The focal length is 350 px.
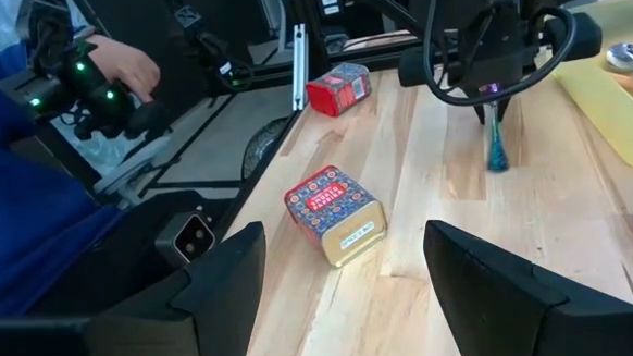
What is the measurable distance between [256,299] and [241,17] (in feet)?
13.16

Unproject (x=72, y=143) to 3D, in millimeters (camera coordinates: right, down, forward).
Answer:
(-1354, -193, 1965)

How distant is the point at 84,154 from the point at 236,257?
2.36m

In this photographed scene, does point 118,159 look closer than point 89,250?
No

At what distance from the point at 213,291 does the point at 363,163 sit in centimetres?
37.6

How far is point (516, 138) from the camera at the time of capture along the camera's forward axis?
386mm

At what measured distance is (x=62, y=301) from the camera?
0.64 metres

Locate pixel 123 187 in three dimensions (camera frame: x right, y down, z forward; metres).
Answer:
(-0.503, 0.026, 0.925)

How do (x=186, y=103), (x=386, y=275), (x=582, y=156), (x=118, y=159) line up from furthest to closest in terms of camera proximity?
(x=186, y=103) > (x=118, y=159) > (x=582, y=156) > (x=386, y=275)

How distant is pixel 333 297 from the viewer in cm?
30.1

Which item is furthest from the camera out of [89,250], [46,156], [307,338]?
[46,156]

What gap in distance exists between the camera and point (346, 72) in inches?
21.91

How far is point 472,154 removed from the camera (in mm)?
389

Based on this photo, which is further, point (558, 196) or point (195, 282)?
point (558, 196)

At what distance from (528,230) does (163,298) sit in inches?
12.21

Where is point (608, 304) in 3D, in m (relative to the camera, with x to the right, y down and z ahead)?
(0.052, 0.022, 0.061)

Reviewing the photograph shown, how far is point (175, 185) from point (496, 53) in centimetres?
223.4

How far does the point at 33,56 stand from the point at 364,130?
40.8cm

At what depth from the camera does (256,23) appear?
3.87 m

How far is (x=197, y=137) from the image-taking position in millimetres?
2760

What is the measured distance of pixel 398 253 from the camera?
316 mm

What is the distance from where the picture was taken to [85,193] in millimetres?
803
